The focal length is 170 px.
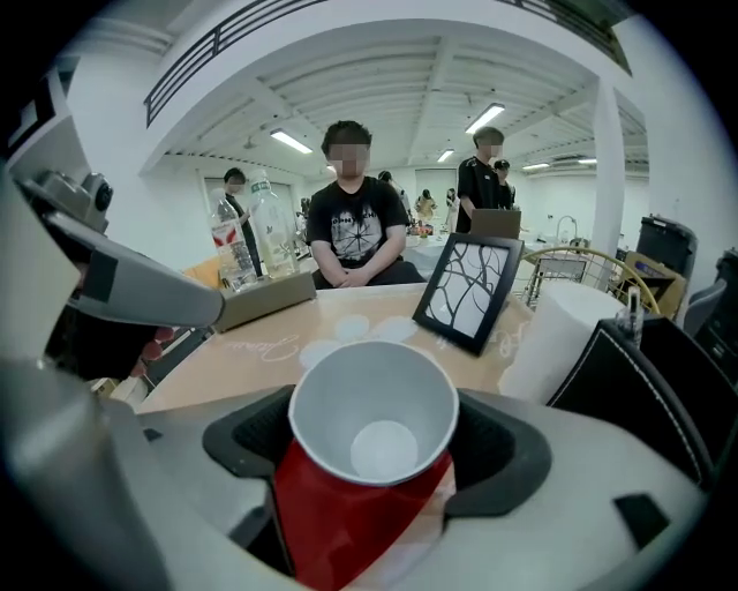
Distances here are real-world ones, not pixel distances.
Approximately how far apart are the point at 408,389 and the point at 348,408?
0.04m

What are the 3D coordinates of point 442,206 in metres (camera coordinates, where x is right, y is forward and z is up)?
(2.101, 4.512, 2.713)

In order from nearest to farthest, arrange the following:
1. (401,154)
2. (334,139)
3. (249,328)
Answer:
(249,328) < (334,139) < (401,154)

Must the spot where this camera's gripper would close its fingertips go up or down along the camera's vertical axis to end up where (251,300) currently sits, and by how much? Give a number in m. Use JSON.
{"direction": "up", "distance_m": 0.050}

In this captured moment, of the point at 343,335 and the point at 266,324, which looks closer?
the point at 343,335

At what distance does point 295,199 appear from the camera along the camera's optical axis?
13.536 feet

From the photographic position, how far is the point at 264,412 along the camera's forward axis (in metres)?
0.07

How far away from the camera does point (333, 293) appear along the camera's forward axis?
0.40 meters

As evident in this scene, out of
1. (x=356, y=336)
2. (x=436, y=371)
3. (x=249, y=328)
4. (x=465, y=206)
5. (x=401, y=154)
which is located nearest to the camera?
(x=436, y=371)

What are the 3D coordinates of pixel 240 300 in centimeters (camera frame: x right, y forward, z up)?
(-26.8, 31.2, -0.3)

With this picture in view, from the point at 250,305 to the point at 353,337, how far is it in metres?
0.24

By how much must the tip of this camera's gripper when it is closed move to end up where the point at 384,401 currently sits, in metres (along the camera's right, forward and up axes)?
(0.017, 0.006, -0.019)

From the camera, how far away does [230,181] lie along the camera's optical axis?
1.15 metres

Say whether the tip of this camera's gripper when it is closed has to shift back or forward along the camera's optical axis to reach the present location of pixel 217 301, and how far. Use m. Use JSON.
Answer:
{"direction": "back", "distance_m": 0.022}

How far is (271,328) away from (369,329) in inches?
7.47

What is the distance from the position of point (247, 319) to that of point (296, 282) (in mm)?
135

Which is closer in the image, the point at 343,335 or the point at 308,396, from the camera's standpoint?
the point at 308,396

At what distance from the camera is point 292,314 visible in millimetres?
342

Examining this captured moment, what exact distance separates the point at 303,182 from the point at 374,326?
218.54 inches

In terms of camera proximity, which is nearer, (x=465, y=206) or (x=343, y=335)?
(x=343, y=335)

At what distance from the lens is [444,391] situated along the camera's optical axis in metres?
0.08

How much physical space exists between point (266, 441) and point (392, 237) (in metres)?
0.80

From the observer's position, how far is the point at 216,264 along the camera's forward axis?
7.503 feet

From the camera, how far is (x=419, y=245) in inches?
66.47

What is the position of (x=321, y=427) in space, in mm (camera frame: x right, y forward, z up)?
(-31, 94, -82)

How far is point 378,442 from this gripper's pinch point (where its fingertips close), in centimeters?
5.8

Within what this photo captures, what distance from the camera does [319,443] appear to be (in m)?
0.09
